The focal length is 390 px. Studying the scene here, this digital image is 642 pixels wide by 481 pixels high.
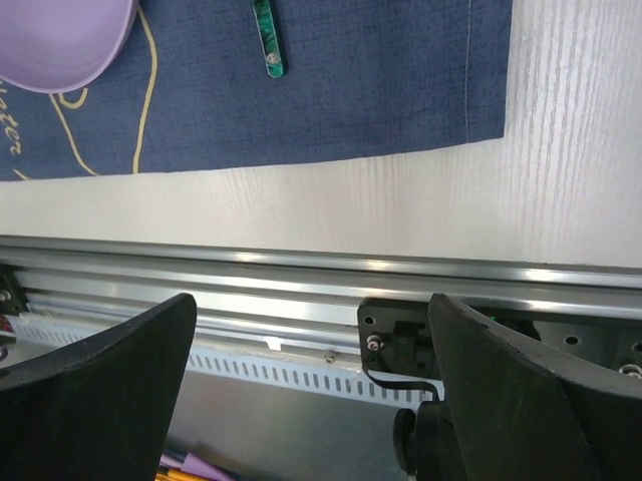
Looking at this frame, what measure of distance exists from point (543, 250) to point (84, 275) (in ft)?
1.391

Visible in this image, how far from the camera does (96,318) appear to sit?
43.4 centimetres

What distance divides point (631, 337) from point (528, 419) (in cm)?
24.0

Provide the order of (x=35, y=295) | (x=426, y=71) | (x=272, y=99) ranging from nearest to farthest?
(x=426, y=71), (x=272, y=99), (x=35, y=295)

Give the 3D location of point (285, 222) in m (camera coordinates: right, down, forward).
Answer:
(-0.027, -0.016, 0.302)

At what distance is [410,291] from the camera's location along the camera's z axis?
293 mm

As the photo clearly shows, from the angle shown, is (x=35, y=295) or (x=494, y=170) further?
(x=35, y=295)

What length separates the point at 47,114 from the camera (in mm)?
317

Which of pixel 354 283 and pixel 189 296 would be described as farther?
pixel 354 283

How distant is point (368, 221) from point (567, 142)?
128mm

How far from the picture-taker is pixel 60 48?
0.283 m

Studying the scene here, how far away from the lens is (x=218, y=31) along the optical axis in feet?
0.795

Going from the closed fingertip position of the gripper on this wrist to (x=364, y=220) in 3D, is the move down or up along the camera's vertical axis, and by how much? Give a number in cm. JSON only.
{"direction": "up", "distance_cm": 3.6}

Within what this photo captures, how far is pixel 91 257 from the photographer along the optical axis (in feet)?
1.300

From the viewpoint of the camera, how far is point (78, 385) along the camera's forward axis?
76 millimetres

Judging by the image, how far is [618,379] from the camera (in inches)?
2.84

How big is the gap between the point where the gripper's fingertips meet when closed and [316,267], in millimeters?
168

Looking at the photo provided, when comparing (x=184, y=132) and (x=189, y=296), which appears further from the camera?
(x=184, y=132)

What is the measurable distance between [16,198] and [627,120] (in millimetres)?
497

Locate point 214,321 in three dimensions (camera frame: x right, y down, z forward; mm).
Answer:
(-102, 74, 377)

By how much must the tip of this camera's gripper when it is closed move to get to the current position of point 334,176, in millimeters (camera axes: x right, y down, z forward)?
(13, -66, 121)

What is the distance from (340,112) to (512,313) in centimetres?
18.1

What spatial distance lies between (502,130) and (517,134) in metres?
0.011

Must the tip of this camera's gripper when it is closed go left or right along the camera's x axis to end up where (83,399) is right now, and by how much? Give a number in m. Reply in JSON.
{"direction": "left", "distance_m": 0.044}

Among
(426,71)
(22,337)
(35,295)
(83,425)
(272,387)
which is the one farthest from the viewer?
(22,337)

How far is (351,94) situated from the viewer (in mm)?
237

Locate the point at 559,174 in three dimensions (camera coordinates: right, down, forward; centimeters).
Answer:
(13.8, -4.0, 22.6)
